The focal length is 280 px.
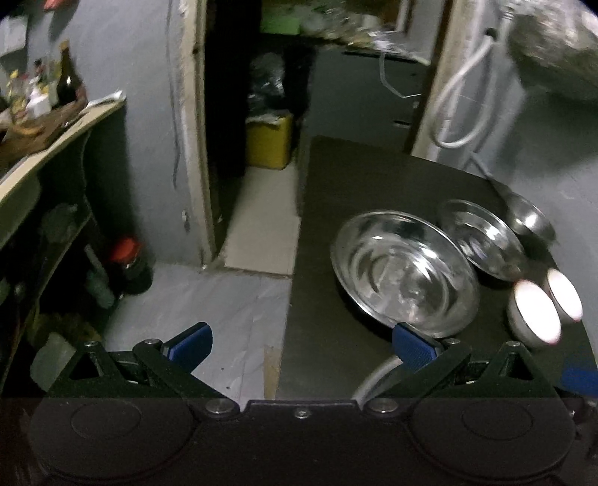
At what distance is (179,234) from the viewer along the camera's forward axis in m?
1.075

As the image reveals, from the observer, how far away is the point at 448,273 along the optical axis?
0.978 ft

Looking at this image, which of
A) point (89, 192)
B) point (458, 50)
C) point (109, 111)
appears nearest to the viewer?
point (458, 50)

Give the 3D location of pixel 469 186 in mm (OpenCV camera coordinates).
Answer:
(342, -148, 488)

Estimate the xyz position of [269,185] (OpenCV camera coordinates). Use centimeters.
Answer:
(-19.9, -44.8, 167.1)

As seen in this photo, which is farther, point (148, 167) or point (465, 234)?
point (148, 167)

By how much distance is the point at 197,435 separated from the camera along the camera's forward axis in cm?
4.8

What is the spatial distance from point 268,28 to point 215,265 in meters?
1.477

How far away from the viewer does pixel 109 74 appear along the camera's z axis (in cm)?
56.5

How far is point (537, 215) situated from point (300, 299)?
1.544 ft

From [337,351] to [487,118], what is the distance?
0.727m

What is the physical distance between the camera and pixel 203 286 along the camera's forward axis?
45.14 inches

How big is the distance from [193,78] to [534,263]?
0.927 metres

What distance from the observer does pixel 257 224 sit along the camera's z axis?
1422 millimetres

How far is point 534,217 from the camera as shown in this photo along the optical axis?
383mm

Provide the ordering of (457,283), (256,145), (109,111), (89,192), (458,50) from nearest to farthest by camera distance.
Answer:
(457,283), (458,50), (109,111), (89,192), (256,145)

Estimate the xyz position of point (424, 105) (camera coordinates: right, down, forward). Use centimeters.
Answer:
(38.2, -47.9, 71.9)

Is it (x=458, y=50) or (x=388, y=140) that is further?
(x=388, y=140)

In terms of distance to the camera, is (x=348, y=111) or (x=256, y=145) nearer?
(x=348, y=111)

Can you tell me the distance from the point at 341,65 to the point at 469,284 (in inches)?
38.84

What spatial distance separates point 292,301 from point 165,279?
1067mm

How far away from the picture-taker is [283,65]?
1429mm

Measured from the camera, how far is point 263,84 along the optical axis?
54.88 inches
